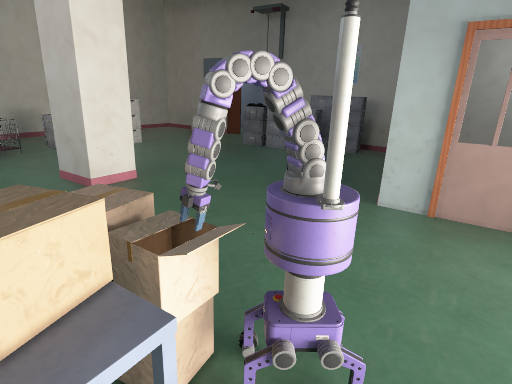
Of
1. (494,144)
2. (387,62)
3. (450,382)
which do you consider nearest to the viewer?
(450,382)

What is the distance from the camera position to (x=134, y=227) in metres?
1.264

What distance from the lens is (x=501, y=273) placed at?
7.874ft

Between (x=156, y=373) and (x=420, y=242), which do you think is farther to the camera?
(x=420, y=242)

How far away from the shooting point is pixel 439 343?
5.508 feet

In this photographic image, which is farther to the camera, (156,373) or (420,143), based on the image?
(420,143)

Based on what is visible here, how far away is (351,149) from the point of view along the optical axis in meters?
7.401

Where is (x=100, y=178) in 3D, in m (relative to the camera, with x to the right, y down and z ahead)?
(-2.075, -0.180, 4.162)

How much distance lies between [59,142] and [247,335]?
13.406ft

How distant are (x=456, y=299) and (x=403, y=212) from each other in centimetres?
169.1

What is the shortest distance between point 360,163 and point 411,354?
16.781ft

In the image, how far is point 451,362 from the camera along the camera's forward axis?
61.37 inches

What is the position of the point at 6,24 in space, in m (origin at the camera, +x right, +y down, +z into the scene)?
(-5.782, -3.882, 7.228)

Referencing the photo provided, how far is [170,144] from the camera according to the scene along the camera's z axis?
776.3 cm

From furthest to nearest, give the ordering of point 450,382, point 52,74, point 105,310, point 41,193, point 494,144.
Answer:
point 52,74 → point 494,144 → point 450,382 → point 41,193 → point 105,310

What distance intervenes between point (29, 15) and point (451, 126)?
939.1 centimetres

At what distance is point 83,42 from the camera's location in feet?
12.024

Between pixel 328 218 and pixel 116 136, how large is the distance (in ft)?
13.002

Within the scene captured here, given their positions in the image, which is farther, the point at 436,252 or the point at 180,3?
the point at 180,3

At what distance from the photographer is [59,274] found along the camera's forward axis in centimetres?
83.8

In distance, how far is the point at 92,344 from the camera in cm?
77.8

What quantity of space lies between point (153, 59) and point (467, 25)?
9.951 m

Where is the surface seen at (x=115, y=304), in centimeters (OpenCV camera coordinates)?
(-41.8, 33.4, 92.7)
